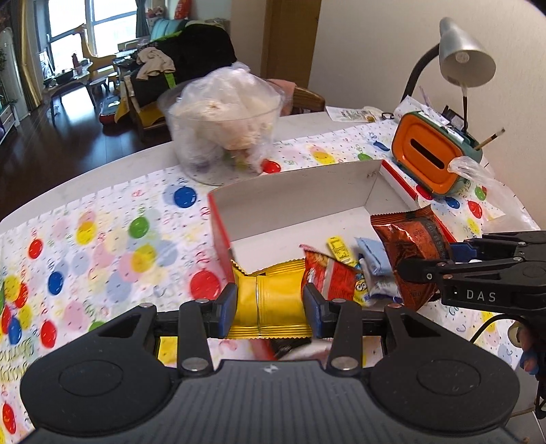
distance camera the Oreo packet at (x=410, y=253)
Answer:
It's 19.2 centimeters away.
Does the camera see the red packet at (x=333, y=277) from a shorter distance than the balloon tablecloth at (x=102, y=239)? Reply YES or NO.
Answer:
YES
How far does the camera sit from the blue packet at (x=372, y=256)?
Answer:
That's 32.8 centimeters.
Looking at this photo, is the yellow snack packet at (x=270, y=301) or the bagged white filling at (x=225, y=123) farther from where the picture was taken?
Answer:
My answer is the bagged white filling.
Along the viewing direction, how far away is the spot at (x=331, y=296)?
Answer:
Its depth is about 28.9 centimeters.
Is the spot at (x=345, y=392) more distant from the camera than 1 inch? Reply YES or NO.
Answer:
YES
